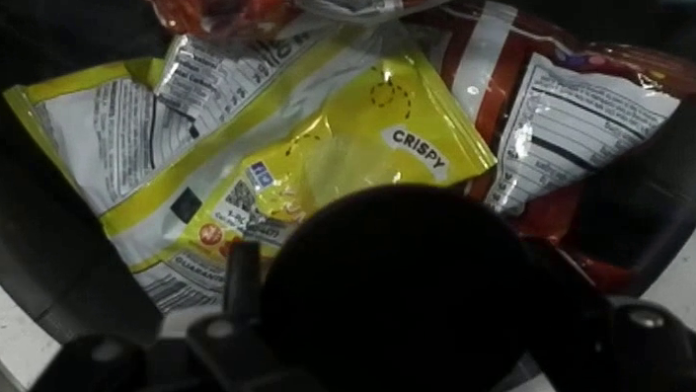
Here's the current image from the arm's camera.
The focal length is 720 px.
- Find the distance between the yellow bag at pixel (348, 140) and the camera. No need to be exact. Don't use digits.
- twenty-six centimetres
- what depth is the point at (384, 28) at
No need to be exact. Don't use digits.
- twenty-five centimetres
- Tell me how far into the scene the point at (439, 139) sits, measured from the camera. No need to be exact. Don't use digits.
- twenty-five centimetres
